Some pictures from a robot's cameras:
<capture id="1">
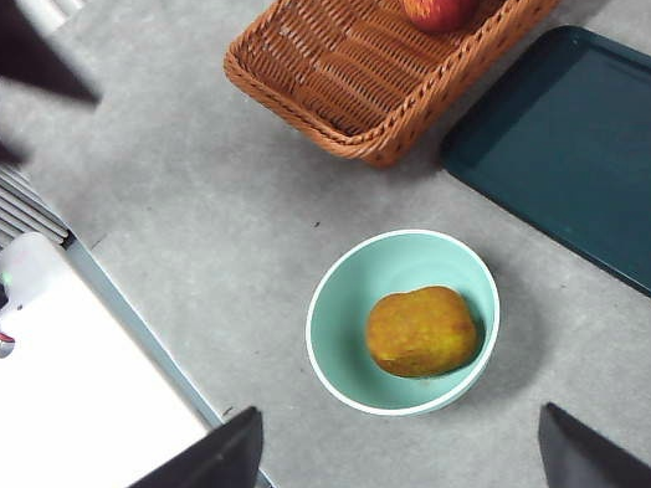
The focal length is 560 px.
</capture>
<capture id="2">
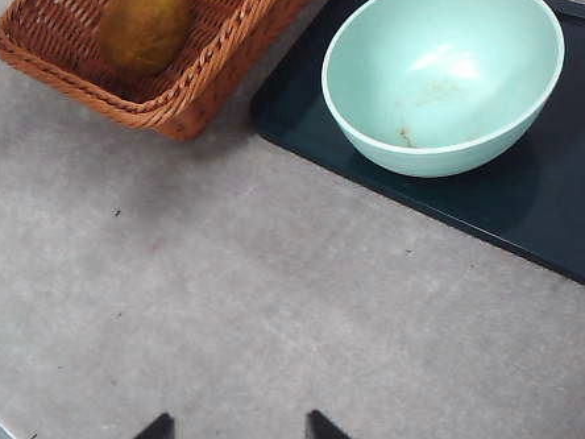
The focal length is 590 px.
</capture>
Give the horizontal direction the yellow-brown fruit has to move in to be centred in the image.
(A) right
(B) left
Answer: (A)
